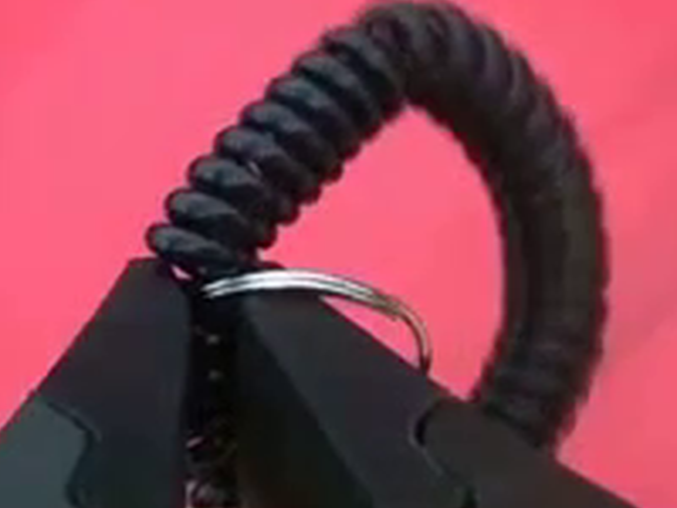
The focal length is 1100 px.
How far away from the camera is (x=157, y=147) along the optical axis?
0.254 metres

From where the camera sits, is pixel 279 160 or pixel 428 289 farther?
pixel 428 289

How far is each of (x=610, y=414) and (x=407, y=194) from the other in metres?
0.057

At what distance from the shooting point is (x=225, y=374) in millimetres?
101

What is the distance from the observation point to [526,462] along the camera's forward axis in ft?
0.233

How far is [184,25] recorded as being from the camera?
0.263 metres

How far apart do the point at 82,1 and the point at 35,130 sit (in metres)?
0.037

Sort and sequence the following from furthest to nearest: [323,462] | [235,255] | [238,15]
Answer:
[238,15], [235,255], [323,462]

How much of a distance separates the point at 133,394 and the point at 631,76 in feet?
0.583

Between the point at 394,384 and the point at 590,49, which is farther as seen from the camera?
the point at 590,49

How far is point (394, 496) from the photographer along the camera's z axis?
0.066 metres

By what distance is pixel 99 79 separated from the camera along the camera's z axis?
0.263m

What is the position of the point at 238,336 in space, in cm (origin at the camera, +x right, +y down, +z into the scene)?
(-0.9, 0.7, 9.4)

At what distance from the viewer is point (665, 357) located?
21.4cm

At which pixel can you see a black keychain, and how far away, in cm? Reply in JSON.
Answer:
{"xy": [424, 187], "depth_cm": 23.5}

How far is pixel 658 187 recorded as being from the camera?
22.4 cm

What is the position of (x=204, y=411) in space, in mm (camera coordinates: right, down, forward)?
(-12, 14, 100)
